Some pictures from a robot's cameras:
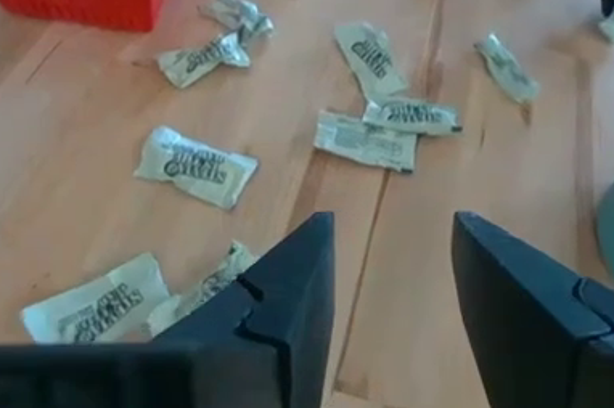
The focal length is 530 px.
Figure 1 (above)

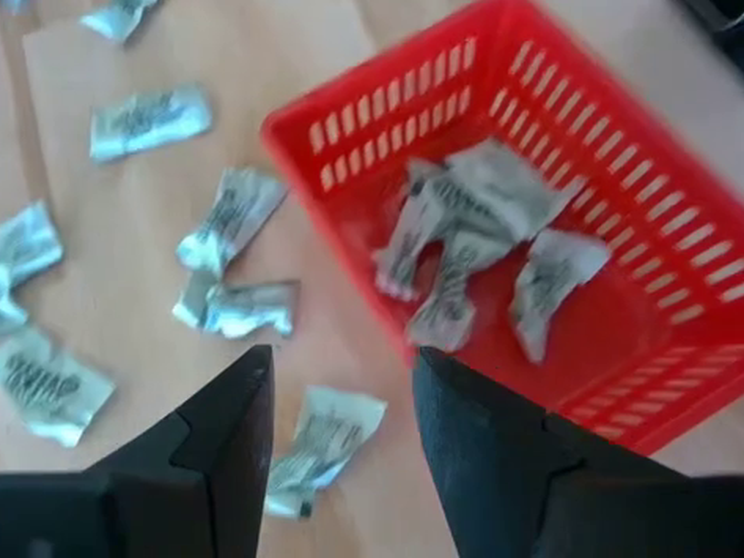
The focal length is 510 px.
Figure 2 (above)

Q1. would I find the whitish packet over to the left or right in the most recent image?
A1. Right

